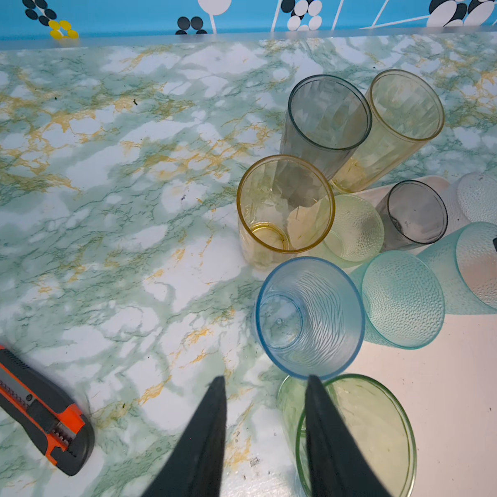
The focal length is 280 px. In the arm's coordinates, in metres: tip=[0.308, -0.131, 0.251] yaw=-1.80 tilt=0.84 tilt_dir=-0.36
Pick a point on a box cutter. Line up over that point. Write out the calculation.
Box cutter: at (52, 420)
Spot straight below the gripper: (231, 358)
Offset right in the image ≈ -0.166 m
Offset up in the image ≈ -0.048 m
Image right, in the arm's axes = (cos(yaw), sin(yaw)) = (cos(-1.80), sin(-1.80)) = (-0.227, -0.974)
Image up, in the arm's axes = (-sin(yaw), cos(yaw)) = (0.974, -0.227)
Move = offset right * image right + offset up * image up = -0.166 * (-0.227, -0.974) + (-0.048) * (0.974, -0.227) = (-0.009, 0.173) m
Target = tip + move = (0.308, -0.131) + (-0.009, 0.173) = (0.299, 0.042) m
Distance to move = sqrt((-0.009)^2 + 0.173^2) = 0.173 m
Lined up before the move (within 0.02 m)? 0.173 >= 0.02, so no
